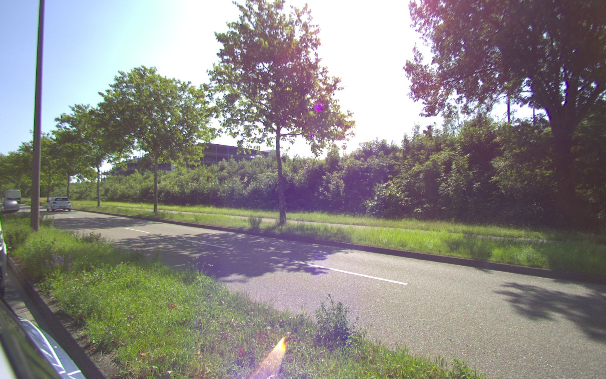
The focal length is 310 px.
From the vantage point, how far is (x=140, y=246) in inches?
400

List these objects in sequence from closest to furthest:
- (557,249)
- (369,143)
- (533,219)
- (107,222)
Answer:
(557,249) → (533,219) → (107,222) → (369,143)

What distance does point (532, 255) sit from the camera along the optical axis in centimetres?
739

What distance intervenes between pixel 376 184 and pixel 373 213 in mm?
3331

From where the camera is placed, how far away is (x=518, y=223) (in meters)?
17.0

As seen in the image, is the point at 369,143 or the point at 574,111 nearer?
the point at 574,111

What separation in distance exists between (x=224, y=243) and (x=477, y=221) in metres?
15.0

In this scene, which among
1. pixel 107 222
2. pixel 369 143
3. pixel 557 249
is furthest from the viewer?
pixel 369 143

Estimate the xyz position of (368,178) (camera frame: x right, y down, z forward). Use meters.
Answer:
(6.17, -0.84, 27.62)

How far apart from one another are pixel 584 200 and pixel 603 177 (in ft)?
11.5

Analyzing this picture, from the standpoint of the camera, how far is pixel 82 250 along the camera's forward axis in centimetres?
738

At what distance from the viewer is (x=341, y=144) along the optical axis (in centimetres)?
1716

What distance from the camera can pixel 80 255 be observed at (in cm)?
657

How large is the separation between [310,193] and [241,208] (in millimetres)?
8369

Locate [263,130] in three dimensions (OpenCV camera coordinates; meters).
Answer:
(-2.02, -3.25, 18.30)

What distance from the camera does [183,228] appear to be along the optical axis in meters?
16.3

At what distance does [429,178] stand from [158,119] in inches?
819

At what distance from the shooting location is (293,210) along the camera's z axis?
28.7 meters

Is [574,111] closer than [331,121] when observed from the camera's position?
No

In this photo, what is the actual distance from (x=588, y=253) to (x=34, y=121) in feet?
52.4

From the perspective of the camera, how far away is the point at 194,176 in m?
47.7

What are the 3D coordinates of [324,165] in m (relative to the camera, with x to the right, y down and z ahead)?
(2.63, -2.23, 31.56)

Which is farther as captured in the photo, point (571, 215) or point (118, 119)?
point (118, 119)
